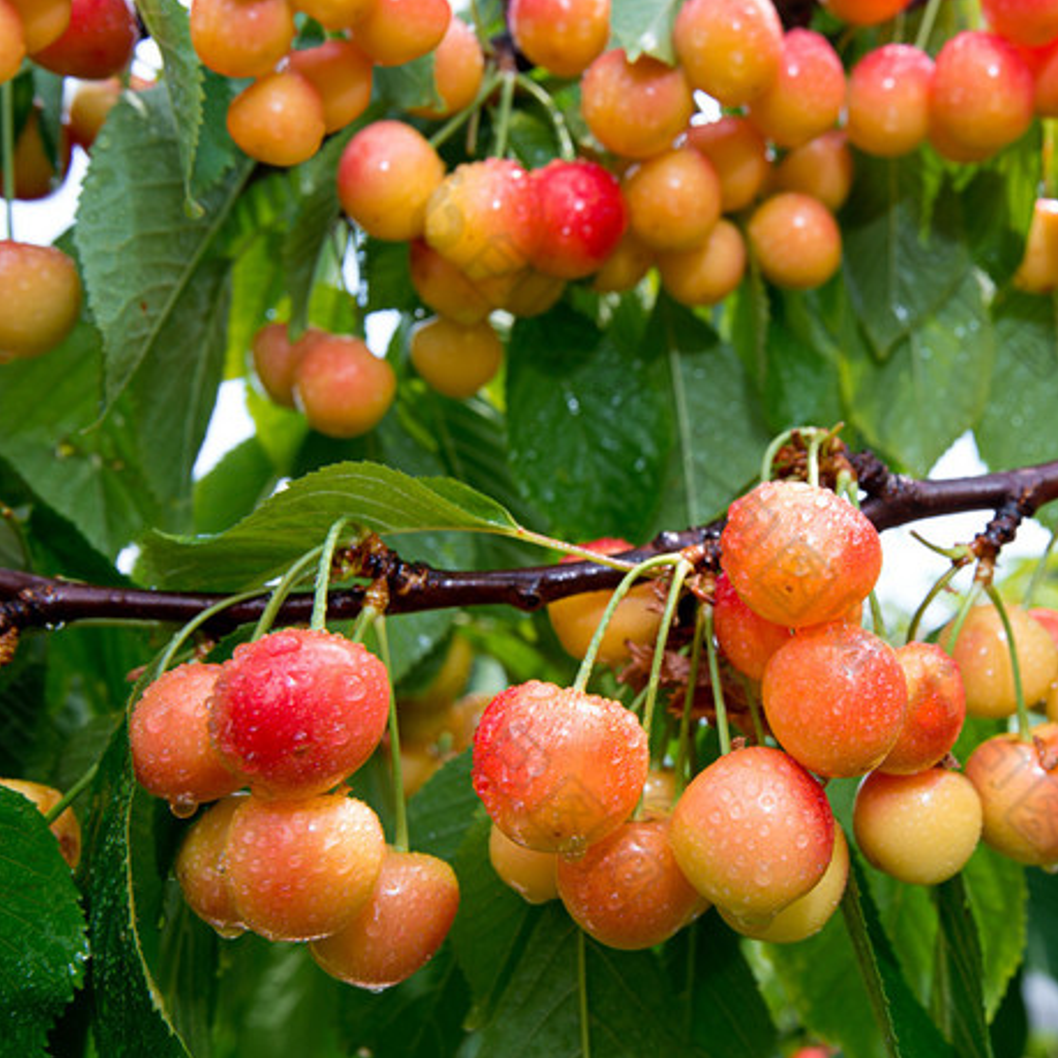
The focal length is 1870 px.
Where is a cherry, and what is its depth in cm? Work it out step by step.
Pixel: (558, 766)
Edge pixels: (475, 736), (639, 794)
Size in the image = sqrt((639 - 475)^2 + (794 - 736)^2) = 174 px
True size: about 2.1 cm
Distance = focal length * true size / size in the image = 1870 * 2.1 / 174 = 22.6 cm
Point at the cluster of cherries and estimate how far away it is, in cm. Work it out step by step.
Pixel: (291, 805)
Edge pixels: (203, 662), (393, 980)
Size in the image = sqrt((393 - 203)^2 + (980 - 662)^2) = 370 px
True size: about 4.5 cm
Distance = focal length * true size / size in the image = 1870 * 4.5 / 370 = 22.7 cm
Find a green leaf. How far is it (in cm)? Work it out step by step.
Pixel: (314, 519)
Edge pixels: (139, 565), (494, 501)
Size in the image = sqrt((494 - 139)^2 + (565 - 501)^2) = 361 px
True size: about 4.8 cm
Distance = focal length * true size / size in the image = 1870 * 4.8 / 361 = 24.9 cm
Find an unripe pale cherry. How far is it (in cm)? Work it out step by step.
Pixel: (752, 833)
Edge pixels: (747, 923), (759, 747)
Size in the image = sqrt((759 - 747)^2 + (923 - 747)^2) = 176 px
True size: about 2.1 cm
Distance = focal length * true size / size in the image = 1870 * 2.1 / 176 = 22.3 cm
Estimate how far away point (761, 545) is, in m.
0.224
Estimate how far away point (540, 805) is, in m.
0.220
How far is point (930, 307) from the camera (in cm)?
35.3
